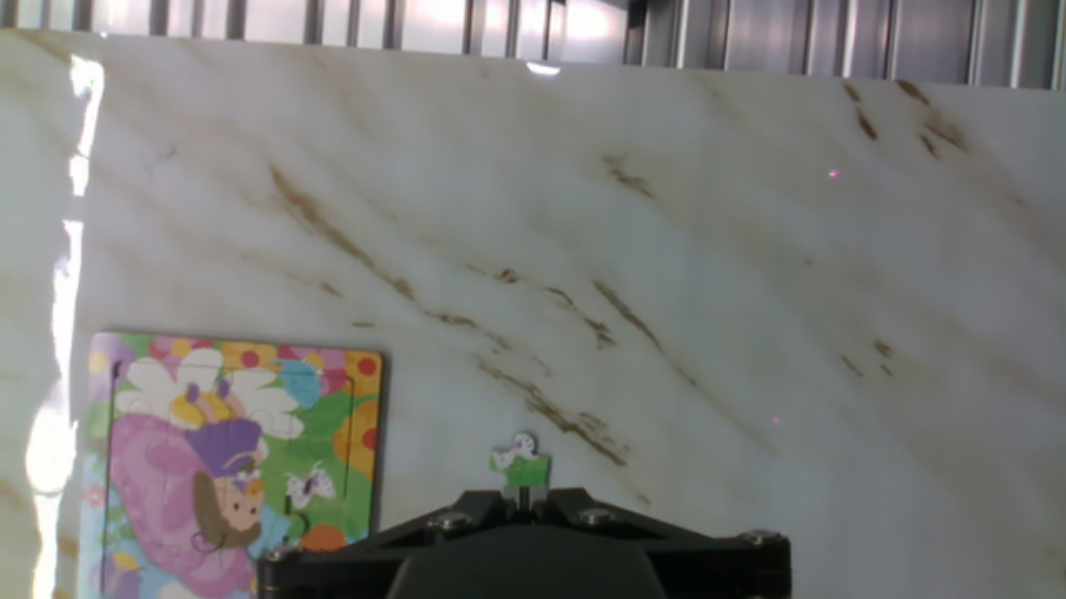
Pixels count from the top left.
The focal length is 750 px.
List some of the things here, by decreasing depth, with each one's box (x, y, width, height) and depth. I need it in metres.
colorful jigsaw puzzle board: [80, 333, 301, 266]; 0.376 m
green puzzle piece: [490, 456, 60, 30]; 0.374 m

